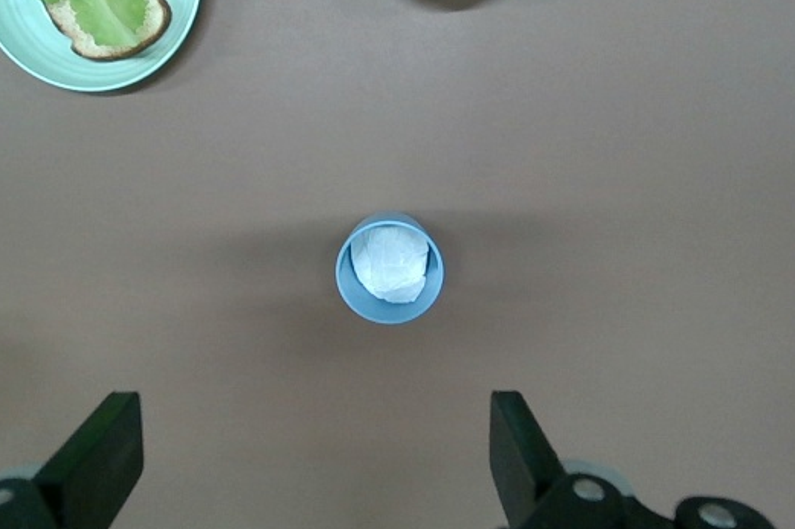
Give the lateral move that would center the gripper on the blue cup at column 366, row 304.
It's 1.9 cm right.

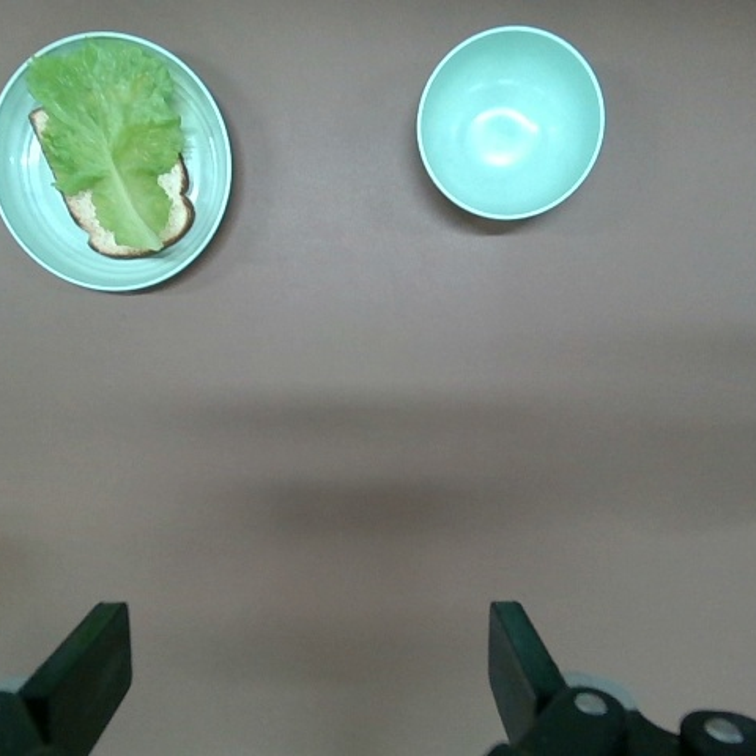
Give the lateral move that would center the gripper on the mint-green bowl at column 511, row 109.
It's 13.7 cm right.

